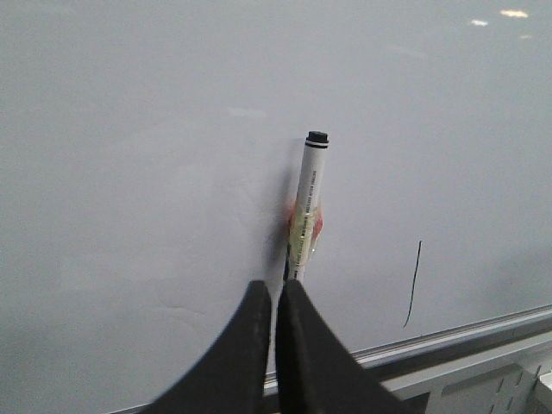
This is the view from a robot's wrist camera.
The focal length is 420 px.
Operator: What's the distance from my viewpoint to the marker (millimetres)? Answer "can't see it" if you can't see it.
Robot: About 286 mm.
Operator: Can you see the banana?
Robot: no
Operator: Tell me how far into the scene pixel 87,30 sits, measured from the camera. I need it in millimetres.
Robot: About 206 mm.
